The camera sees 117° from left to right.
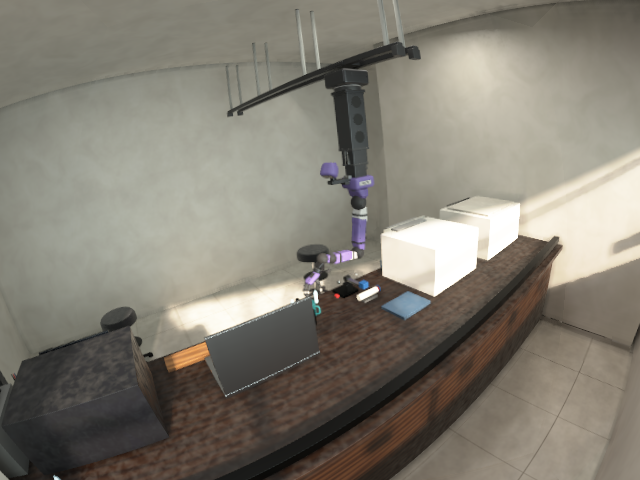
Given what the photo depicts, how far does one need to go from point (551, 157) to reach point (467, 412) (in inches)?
92.69

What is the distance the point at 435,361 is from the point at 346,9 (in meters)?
2.945

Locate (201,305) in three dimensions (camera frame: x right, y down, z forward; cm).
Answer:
(-162.3, 89.7, 404.1)

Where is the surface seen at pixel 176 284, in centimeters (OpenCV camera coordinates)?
(-198.9, 61.7, 402.5)

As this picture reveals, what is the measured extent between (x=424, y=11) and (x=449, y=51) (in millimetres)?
592

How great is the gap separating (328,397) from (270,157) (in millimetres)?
3768

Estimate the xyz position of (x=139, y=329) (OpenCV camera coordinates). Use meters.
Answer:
(-2.343, 1.162, 3.511)

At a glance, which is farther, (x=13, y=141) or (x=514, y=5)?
(x=13, y=141)

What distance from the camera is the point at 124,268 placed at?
140.13 inches

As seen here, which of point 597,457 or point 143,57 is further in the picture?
point 143,57

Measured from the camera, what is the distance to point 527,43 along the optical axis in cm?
209.8

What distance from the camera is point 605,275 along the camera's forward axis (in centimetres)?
208.1

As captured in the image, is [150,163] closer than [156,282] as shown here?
Yes

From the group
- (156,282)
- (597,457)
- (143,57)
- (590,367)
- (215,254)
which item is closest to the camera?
(597,457)

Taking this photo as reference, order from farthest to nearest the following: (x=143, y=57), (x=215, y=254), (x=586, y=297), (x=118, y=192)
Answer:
1. (x=215, y=254)
2. (x=118, y=192)
3. (x=143, y=57)
4. (x=586, y=297)

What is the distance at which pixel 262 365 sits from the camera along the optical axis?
55.25 inches

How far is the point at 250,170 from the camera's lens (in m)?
4.321

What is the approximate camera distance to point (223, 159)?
4.059 meters

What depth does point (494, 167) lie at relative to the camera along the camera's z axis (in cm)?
288.1

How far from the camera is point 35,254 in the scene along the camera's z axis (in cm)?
279.8

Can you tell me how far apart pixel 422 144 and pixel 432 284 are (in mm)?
2224

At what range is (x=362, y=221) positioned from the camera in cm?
222.0

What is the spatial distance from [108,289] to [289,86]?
336.1 centimetres
